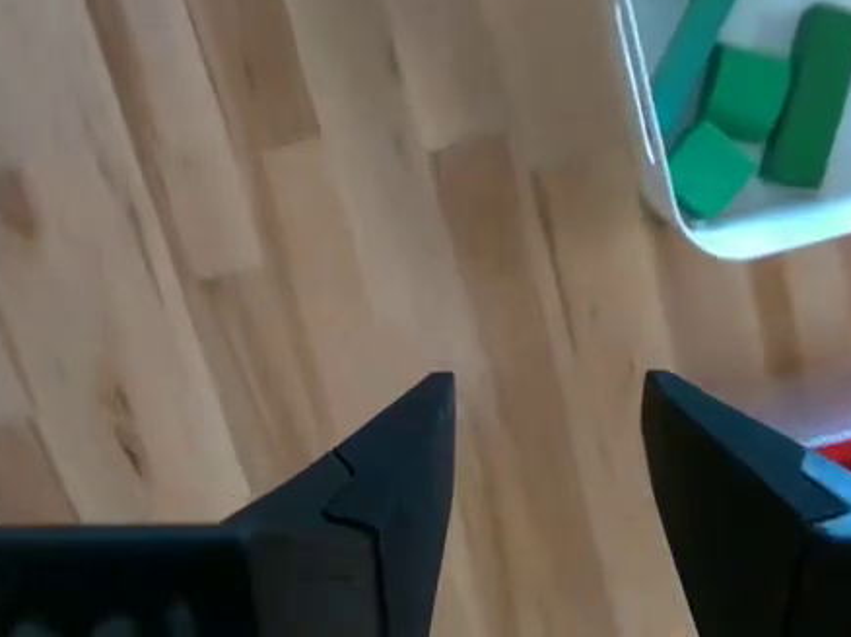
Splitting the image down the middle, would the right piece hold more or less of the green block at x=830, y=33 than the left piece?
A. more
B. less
A.
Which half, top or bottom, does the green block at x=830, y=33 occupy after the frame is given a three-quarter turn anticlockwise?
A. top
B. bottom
B.
